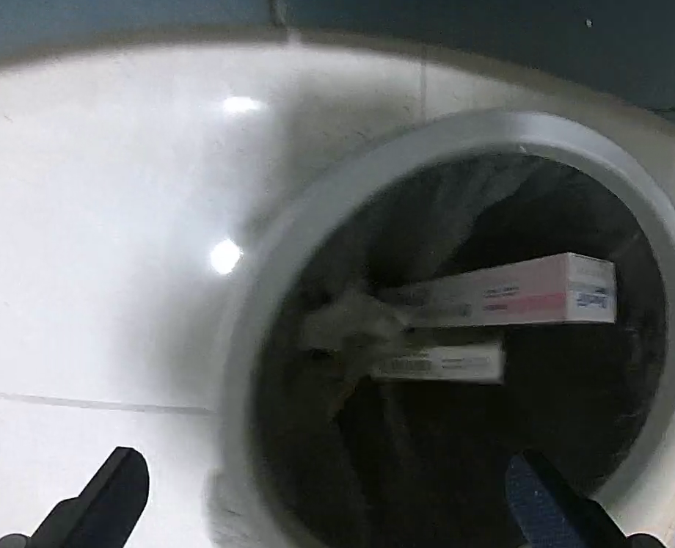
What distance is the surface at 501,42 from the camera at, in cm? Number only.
28.0

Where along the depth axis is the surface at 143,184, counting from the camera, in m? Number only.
0.367

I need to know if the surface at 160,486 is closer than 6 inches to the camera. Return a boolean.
false

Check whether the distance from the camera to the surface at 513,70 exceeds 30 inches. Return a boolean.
false

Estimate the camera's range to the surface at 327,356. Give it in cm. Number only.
30.5

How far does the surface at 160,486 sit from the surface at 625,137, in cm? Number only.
63.5

